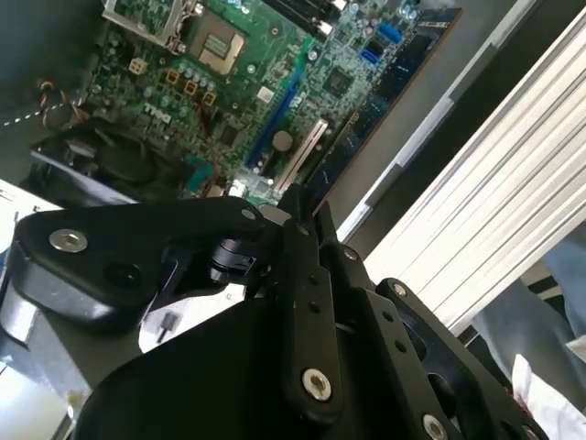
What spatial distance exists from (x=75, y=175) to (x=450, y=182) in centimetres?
36.4

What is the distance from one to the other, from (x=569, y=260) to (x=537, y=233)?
0.531 metres

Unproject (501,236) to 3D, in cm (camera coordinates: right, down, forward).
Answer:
(26.5, 2.1, 45.5)

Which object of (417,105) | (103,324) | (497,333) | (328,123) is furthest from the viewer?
(497,333)

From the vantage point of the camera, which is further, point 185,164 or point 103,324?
point 185,164

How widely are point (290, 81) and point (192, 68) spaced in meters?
0.091

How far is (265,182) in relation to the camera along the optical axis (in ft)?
1.270

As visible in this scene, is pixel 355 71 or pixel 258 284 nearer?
pixel 258 284

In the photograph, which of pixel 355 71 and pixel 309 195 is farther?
pixel 355 71

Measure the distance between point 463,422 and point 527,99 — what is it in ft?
1.262

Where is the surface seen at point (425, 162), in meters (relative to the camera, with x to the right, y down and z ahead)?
(0.079, -0.034, 0.214)

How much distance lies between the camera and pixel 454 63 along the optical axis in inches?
10.36

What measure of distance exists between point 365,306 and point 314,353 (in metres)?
0.027

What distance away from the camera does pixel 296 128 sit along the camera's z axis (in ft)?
1.180

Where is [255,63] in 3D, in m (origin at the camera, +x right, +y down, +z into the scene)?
(-0.033, -0.143, 0.331)

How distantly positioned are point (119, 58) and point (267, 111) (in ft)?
0.468

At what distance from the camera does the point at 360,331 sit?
0.288 ft

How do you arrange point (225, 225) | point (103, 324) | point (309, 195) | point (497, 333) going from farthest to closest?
point (497, 333), point (309, 195), point (225, 225), point (103, 324)

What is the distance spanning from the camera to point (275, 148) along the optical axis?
0.367 m

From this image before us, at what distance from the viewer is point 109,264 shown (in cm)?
7.1

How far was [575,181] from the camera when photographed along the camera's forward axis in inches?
16.47

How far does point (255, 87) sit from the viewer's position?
341mm

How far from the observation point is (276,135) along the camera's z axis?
356 millimetres
